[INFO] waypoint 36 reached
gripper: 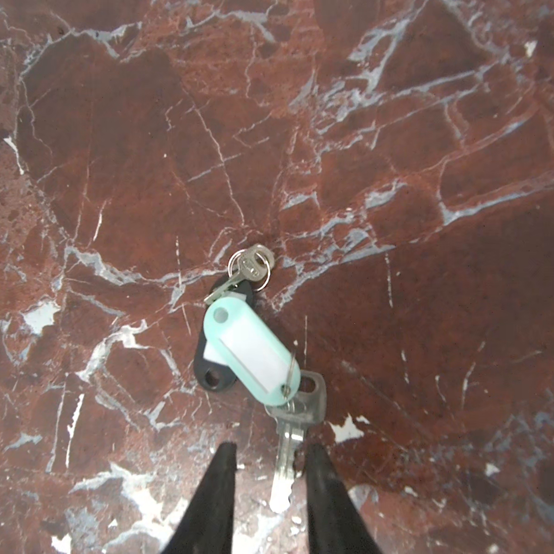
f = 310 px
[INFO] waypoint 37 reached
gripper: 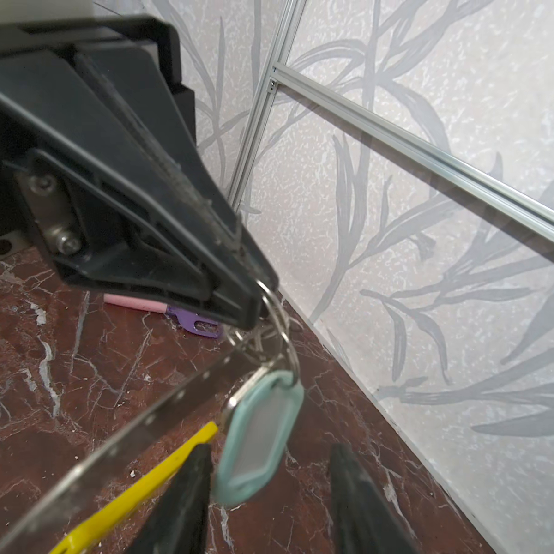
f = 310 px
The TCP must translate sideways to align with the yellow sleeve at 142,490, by 1.4 in to the left.
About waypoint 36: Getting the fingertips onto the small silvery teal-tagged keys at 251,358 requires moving 0.2 in to the left, 0.1 in up and 1.5 in forward.
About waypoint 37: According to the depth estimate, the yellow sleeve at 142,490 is 3.6 in from the camera.
